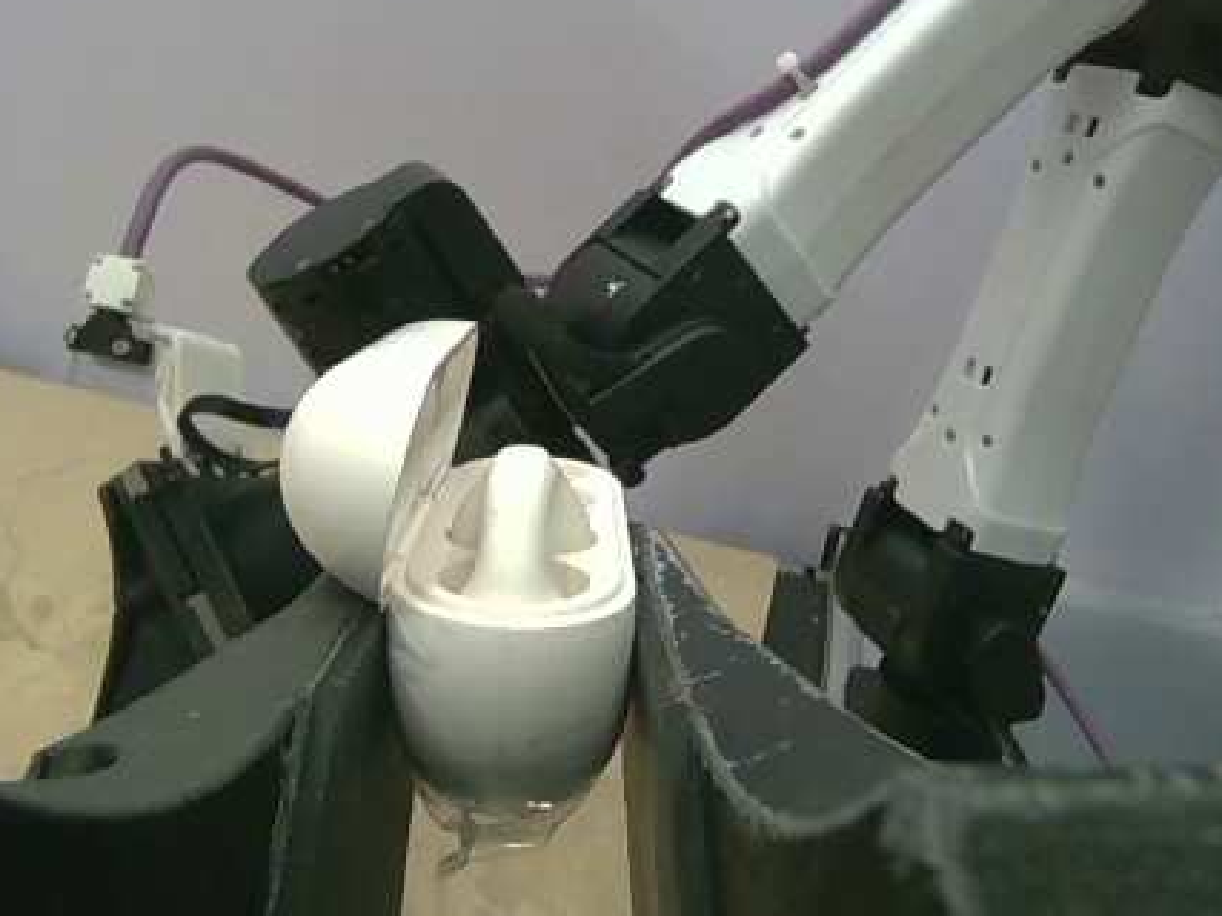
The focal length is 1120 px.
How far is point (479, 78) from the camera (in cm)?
77.8
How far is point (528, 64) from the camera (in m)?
0.766
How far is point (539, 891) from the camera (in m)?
0.449
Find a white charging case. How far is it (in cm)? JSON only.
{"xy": [493, 559], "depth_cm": 10.5}
